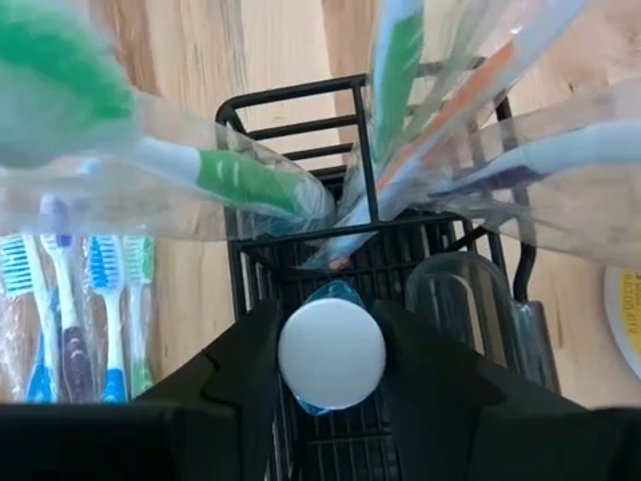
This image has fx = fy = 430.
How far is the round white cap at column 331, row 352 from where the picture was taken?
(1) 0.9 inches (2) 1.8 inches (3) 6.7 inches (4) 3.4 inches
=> (4)
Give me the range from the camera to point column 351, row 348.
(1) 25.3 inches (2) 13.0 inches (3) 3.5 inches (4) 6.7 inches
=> (3)
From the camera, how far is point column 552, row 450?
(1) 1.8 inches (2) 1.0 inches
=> (1)
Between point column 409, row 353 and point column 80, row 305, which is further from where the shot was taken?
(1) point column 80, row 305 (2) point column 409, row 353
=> (1)
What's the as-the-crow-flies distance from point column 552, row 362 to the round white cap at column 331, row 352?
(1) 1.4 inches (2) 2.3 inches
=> (2)
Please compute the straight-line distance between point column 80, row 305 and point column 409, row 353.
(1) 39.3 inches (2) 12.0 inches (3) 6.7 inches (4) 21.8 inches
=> (3)
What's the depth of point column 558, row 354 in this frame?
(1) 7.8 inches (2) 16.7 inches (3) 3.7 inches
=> (1)
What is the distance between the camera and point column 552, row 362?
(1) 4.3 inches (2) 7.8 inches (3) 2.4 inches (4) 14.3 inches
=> (1)
